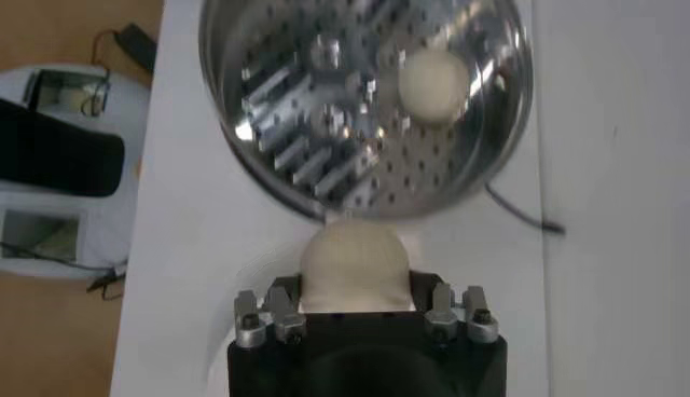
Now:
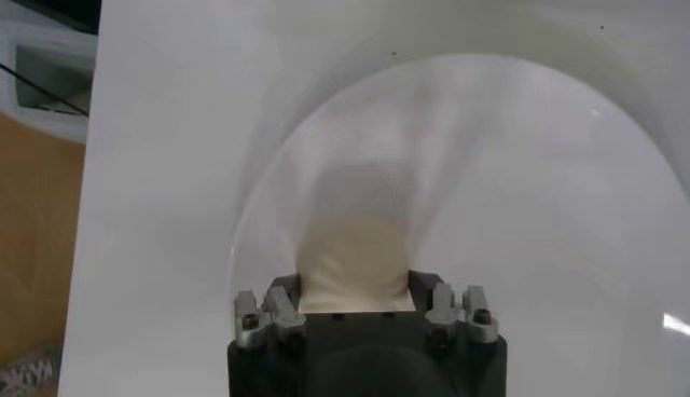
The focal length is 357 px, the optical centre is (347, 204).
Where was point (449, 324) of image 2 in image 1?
on the gripper
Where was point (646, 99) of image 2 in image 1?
hidden
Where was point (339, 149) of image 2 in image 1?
hidden
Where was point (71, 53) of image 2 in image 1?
[54, 210]
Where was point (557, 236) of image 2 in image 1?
hidden
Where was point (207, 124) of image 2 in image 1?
[187, 319]
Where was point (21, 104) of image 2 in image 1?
[5, 255]
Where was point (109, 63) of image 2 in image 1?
[131, 290]
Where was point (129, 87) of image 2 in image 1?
[143, 303]
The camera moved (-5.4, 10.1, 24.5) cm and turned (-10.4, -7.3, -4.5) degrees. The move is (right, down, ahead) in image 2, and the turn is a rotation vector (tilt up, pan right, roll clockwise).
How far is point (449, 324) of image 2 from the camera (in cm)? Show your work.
Match in image 1: it moves with the camera, so can't triangulate
Estimated depth ≈ 14.8 cm
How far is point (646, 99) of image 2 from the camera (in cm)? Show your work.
Match in image 1: hidden, so can't triangulate
Estimated depth ≈ 25.8 cm
